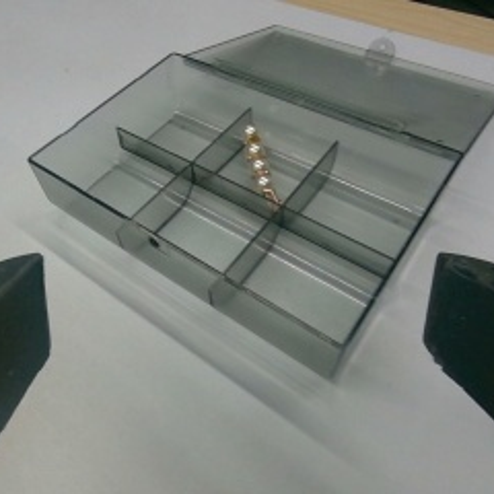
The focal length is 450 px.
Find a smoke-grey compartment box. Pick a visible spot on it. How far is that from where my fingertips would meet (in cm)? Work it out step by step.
Where the fingertips would meet: pixel (230, 272), depth ~ 11.2 cm
Smoke-grey compartment box: pixel (315, 268), depth ~ 22.9 cm
Forward = object depth - fingertip depth = 22.9 - 11.2 = 11.7 cm
Right of the fingertips ~ 5.3 cm
Down from the fingertips ~ 0.5 cm
Straight-line distance = sqrt(forward**2 + right**2 + down**2) = sqrt(11.7**2 + 5.3**2 + 0.5**2) = 12.9 cm
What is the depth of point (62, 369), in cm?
21.3
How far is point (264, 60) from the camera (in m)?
0.345
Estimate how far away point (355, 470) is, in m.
0.175
